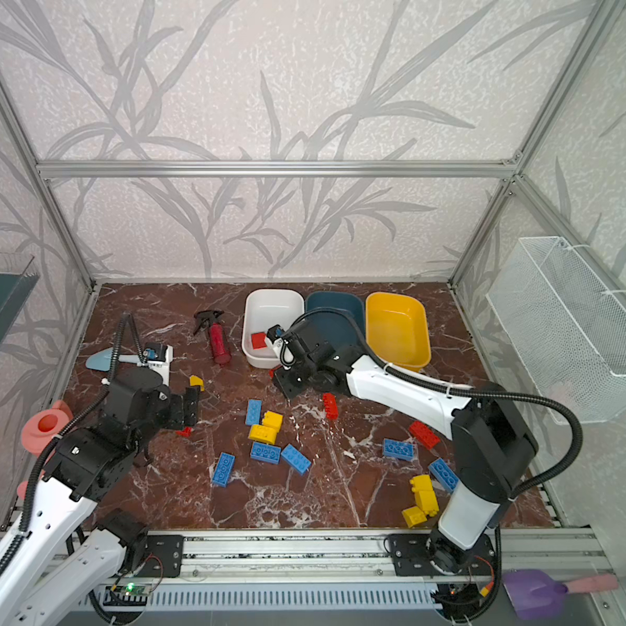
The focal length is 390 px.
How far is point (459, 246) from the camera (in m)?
1.19
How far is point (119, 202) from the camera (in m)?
1.05
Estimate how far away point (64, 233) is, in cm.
108.1
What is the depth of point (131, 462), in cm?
51.8
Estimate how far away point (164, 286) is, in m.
1.22
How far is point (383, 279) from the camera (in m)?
1.26
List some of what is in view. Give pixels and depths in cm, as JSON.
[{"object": "yellow curved brick", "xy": [264, 434], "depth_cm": 89.2}, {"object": "yellow square brick", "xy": [271, 418], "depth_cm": 91.1}, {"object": "yellow small brick", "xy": [413, 516], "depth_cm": 77.5}, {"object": "aluminium front rail", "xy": [344, 569], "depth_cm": 73.8}, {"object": "purple toy shovel", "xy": [533, 594], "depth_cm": 70.2}, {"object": "white wire basket", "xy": [574, 362], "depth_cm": 79.3}]
